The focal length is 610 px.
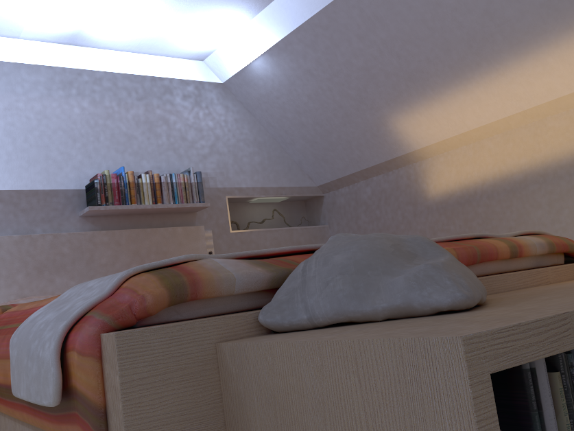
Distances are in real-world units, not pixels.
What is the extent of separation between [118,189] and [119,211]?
153 mm

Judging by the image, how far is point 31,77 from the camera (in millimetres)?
4186

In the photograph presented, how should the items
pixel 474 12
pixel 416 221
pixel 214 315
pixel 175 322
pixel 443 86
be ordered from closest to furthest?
pixel 175 322 → pixel 214 315 → pixel 474 12 → pixel 443 86 → pixel 416 221

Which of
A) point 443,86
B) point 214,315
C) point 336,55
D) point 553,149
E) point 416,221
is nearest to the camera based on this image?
point 214,315

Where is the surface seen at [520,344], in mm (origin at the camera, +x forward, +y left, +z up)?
(824, -314, -173)

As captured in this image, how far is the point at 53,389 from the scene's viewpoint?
1257 mm

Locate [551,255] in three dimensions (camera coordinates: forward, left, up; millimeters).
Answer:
(2273, -979, -149)

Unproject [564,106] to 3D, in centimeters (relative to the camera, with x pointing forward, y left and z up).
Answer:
(363, -164, 65)

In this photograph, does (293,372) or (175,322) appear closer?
(293,372)

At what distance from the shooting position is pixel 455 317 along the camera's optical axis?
43.0 inches

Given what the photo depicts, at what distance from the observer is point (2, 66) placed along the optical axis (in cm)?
408

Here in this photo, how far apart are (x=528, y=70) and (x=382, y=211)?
1.69 m

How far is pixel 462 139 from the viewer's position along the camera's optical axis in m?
4.22

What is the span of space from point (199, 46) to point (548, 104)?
2.56m

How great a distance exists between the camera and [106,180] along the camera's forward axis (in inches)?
164

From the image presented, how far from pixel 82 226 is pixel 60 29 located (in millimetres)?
1357

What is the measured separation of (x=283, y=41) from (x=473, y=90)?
1395 mm

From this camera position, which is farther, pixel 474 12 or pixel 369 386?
pixel 474 12

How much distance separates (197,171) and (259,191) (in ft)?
2.34

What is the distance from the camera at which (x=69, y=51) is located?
4.38 m

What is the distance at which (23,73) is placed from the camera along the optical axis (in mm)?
4160

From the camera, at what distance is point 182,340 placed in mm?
1233
